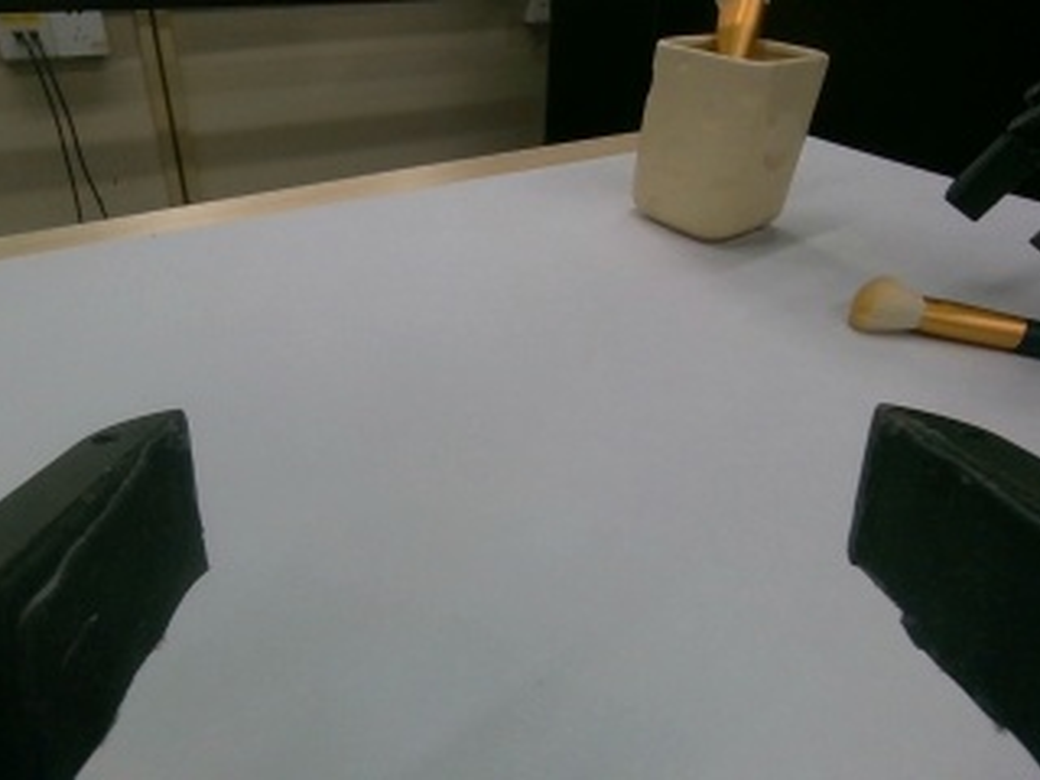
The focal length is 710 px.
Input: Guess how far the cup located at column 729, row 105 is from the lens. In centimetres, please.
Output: 40.0
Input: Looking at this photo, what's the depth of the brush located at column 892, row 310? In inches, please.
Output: 14.0
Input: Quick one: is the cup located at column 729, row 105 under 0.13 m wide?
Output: yep
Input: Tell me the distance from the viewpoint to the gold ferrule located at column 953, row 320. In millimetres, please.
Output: 353
